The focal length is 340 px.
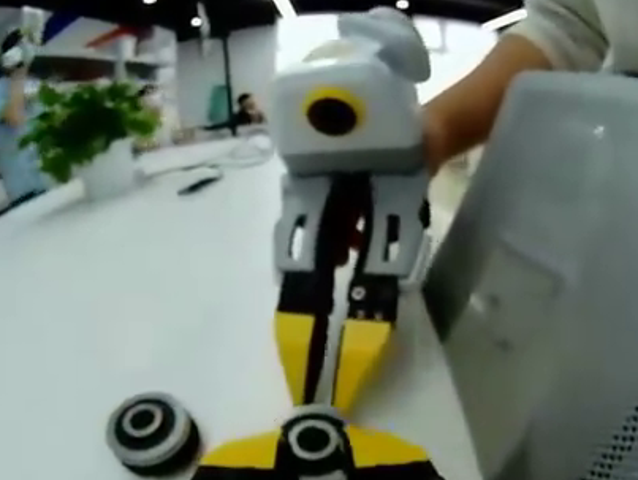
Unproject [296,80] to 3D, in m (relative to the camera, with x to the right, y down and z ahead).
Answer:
(-0.009, -0.071, 0.137)

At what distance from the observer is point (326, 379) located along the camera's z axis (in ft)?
0.56

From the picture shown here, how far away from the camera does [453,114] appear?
255 millimetres

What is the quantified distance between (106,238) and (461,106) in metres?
0.46

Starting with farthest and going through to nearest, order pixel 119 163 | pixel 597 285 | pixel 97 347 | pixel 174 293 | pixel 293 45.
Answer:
pixel 293 45
pixel 119 163
pixel 174 293
pixel 97 347
pixel 597 285

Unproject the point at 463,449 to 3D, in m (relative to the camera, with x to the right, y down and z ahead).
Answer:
(0.067, 0.092, 0.121)

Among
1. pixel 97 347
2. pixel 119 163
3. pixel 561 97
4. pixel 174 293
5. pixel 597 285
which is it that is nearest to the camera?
pixel 597 285

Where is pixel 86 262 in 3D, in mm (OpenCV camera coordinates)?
(-278, 19, 334)

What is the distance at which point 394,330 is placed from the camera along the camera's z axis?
207 mm

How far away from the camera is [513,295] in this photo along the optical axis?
0.602 ft

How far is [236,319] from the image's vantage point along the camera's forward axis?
22.5 cm

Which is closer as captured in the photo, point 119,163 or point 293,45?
point 119,163

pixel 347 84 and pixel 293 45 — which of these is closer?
pixel 347 84

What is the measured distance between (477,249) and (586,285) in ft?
0.34

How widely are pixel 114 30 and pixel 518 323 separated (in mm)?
4506

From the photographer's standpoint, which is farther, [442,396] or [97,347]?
[97,347]

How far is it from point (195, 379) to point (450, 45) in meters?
5.55

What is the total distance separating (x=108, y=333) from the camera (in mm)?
207

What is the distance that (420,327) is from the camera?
20.9 cm

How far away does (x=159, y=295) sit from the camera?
0.844 feet

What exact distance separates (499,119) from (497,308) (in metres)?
0.14

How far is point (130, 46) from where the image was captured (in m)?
2.79

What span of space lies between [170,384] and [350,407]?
102 mm
